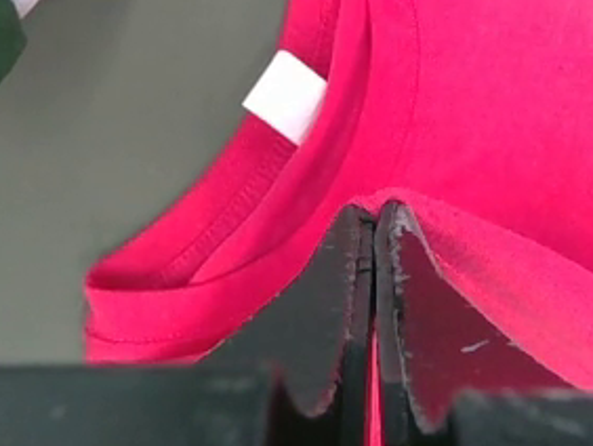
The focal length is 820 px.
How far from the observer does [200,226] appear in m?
0.316

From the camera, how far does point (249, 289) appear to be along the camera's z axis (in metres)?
0.310

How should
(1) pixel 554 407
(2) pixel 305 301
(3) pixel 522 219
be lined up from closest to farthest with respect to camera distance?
(1) pixel 554 407 < (2) pixel 305 301 < (3) pixel 522 219

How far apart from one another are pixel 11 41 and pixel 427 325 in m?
0.159

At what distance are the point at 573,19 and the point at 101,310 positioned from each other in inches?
8.25

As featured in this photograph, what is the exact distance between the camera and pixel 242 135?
12.33 inches

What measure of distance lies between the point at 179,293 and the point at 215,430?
27.4 cm

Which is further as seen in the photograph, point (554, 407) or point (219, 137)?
point (219, 137)

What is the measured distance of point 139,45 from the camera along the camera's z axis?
320 mm

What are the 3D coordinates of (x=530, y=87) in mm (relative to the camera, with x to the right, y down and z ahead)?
(91, -53, 310)

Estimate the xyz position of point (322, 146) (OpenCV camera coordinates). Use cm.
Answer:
(1.0, -2.9, 30.6)

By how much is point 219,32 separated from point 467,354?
10.05 inches

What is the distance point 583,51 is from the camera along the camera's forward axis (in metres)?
0.310

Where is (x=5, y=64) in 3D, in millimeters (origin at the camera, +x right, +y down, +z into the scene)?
(-74, -41, 213)

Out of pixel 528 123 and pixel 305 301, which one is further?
pixel 528 123

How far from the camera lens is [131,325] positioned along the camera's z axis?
30.7 cm

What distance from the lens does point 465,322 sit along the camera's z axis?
3.62 inches

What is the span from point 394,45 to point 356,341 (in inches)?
9.37

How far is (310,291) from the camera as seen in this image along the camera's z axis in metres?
0.104

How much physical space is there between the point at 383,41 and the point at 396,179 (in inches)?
2.11

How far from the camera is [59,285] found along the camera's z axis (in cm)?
32.2

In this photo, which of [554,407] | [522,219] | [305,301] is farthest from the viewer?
[522,219]

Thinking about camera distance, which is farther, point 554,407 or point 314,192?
point 314,192
